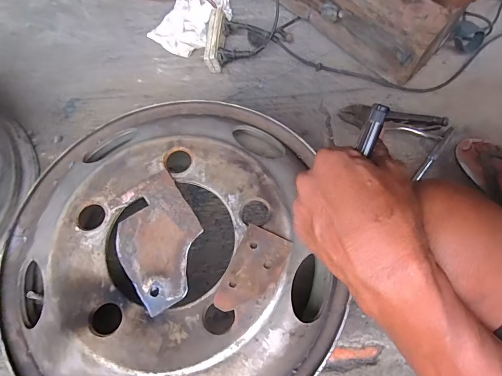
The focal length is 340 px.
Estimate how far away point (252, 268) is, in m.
0.376
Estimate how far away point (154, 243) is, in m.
0.388
